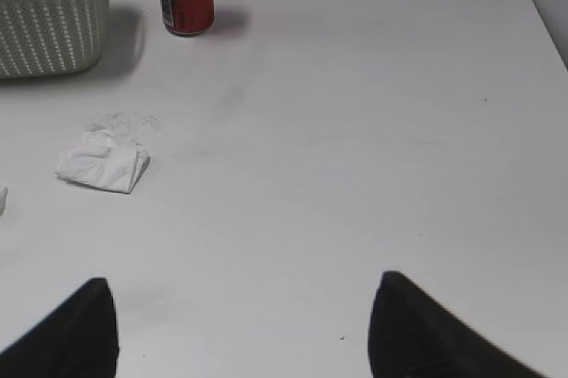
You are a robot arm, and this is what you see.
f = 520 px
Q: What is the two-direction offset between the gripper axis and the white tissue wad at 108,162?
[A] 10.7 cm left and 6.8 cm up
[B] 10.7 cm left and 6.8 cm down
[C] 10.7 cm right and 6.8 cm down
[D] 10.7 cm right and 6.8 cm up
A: [B] 10.7 cm left and 6.8 cm down
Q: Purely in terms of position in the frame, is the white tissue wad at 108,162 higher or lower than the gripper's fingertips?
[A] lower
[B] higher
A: [B] higher
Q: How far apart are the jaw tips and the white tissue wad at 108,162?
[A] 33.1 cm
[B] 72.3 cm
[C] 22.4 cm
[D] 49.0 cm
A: [A] 33.1 cm
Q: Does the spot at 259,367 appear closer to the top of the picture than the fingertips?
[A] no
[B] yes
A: [A] no
